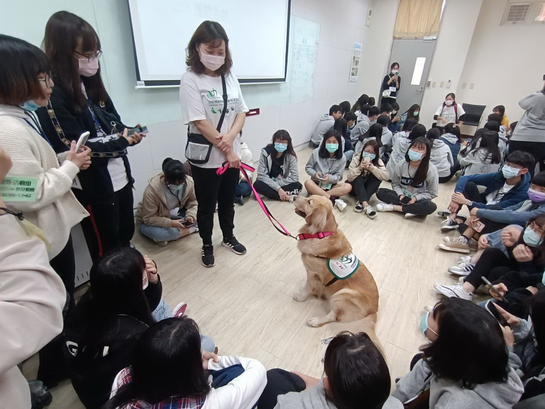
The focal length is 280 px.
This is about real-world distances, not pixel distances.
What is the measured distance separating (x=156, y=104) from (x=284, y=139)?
5.04 ft

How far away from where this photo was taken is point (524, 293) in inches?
68.6

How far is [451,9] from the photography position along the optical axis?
6.88m

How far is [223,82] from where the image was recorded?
2.09 metres

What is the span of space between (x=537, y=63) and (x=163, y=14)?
416 cm

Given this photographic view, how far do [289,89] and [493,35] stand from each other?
339 cm

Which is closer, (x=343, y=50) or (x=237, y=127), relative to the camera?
(x=237, y=127)

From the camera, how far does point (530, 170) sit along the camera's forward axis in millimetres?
3080

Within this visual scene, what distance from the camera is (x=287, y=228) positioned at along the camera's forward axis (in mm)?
3234

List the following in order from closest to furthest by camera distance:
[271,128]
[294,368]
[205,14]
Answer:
[294,368] → [205,14] → [271,128]

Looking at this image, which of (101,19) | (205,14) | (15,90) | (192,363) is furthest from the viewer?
(205,14)

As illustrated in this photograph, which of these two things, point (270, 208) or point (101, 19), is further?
point (270, 208)

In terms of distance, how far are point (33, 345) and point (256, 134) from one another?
14.5ft

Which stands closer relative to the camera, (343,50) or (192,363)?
(192,363)

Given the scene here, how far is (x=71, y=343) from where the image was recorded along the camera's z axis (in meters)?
1.26

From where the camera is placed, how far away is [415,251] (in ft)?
9.61

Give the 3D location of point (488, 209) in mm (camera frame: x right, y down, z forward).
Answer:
(2165, 60, 2735)

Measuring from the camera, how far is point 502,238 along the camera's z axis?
2.10 meters

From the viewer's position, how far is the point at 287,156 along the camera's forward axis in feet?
12.5

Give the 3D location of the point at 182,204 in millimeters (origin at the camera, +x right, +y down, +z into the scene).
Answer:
(-951, 7, 2961)

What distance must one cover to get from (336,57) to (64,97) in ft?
21.0

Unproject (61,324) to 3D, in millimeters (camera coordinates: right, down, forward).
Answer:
(-457, 261, 598)

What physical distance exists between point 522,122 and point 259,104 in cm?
359
